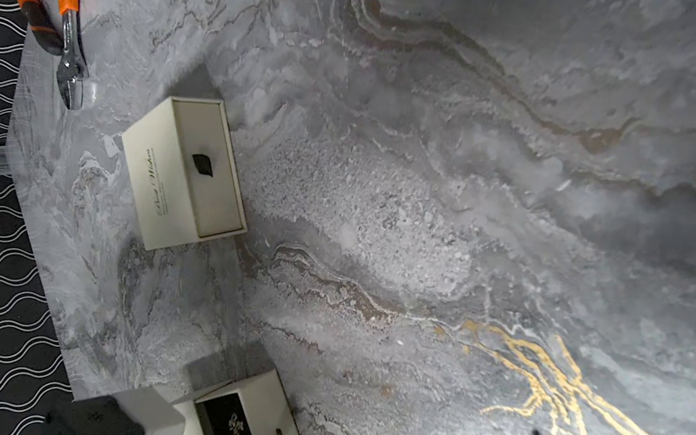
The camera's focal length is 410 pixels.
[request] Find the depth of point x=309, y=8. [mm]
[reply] 208 millimeters
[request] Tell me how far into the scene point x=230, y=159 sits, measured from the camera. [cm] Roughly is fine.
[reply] 26 centimeters
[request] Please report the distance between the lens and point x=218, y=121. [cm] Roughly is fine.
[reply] 26 centimeters
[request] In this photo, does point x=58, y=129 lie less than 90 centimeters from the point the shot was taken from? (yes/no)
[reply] yes
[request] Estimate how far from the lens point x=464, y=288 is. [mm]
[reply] 171 millimeters
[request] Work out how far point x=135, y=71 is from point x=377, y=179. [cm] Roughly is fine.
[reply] 25 centimeters
